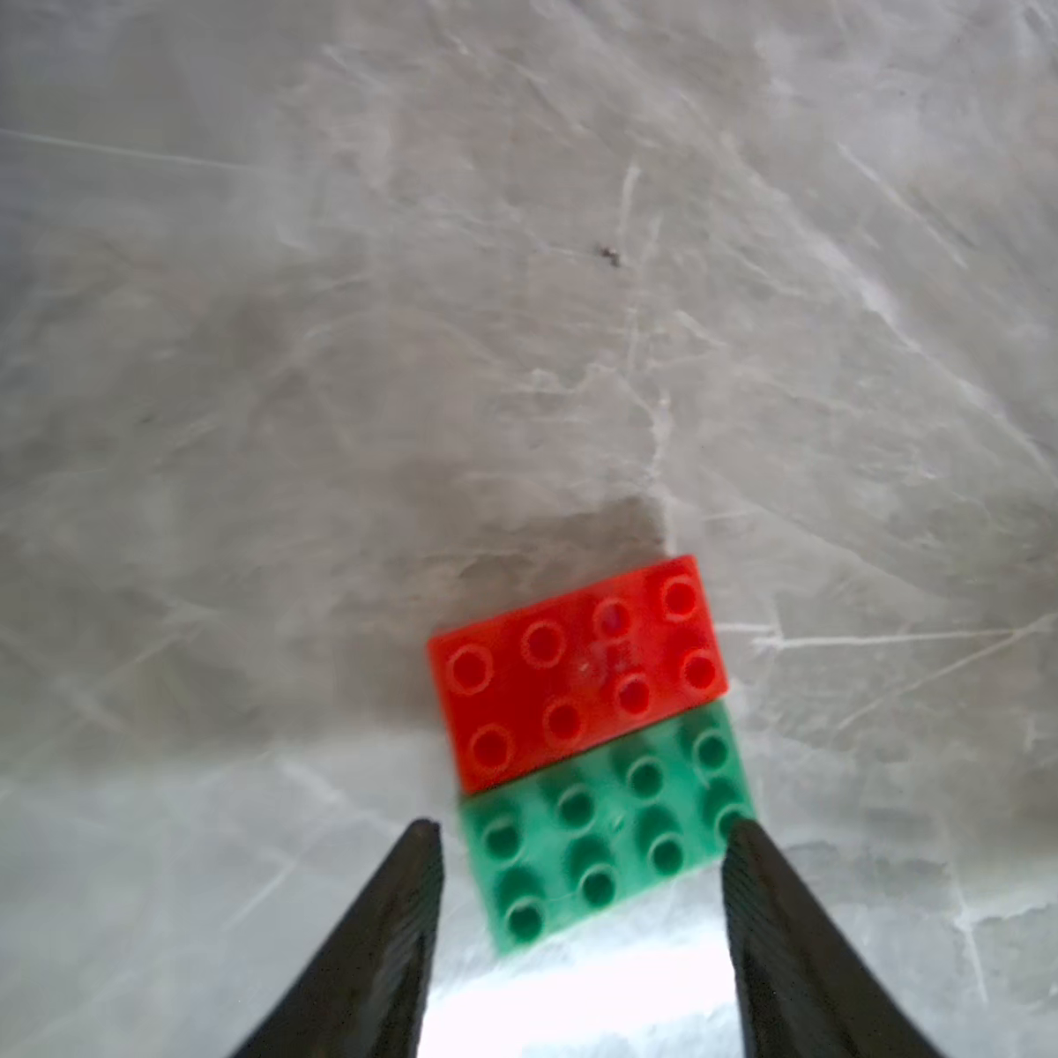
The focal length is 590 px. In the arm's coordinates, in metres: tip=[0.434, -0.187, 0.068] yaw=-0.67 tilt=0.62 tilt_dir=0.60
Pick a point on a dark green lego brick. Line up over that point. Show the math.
Dark green lego brick: pixel (594, 828)
Going straight down, the gripper lands at: (546, 786)
Gap right in the image ≈ 0.011 m
Gap up in the image ≈ -0.009 m
Image right, in the arm's axes = (cos(yaw), sin(yaw)) = (cos(-0.67), sin(-0.67)) = (0.784, -0.621)
Image up, in the arm's axes = (-sin(yaw), cos(yaw)) = (0.621, 0.784)
Move = gap right × image right + gap up × image up = 0.011 × (0.784, -0.621) + (-0.009) × (0.621, 0.784) = (0.003, -0.014) m
Goal = tip + move = (0.434, -0.187) + (0.003, -0.014) = (0.437, -0.201) m
Distance to move = √(0.003² + (-0.014)²) = 0.014 m
Lined up to begin with (within 0.02 m)? 0.014 < 0.02, so yes
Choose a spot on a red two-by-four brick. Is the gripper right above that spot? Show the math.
Red two-by-four brick: pixel (553, 677)
Going straight down, the gripper lands at: (546, 786)
Gap right in the image ≈ 0.001 m
Gap up in the image ≈ 0.023 m
Image right, in the arm's axes = (cos(yaw), sin(yaw)) = (cos(-0.67), sin(-0.67)) = (0.784, -0.621)
Image up, in the arm's axes = (-sin(yaw), cos(yaw)) = (0.621, 0.784)
Move = gap right × image right + gap up × image up = 0.001 × (0.784, -0.621) + 0.023 × (0.621, 0.784) = (0.015, 0.017) m
Goal = tip + move = (0.434, -0.187) + (0.015, 0.017) = (0.449, -0.170) m
Distance to move = √(0.015² + 0.017²) = 0.023 m
Lined up (within 0.02 m)? 0.023 ≥ 0.02, so no
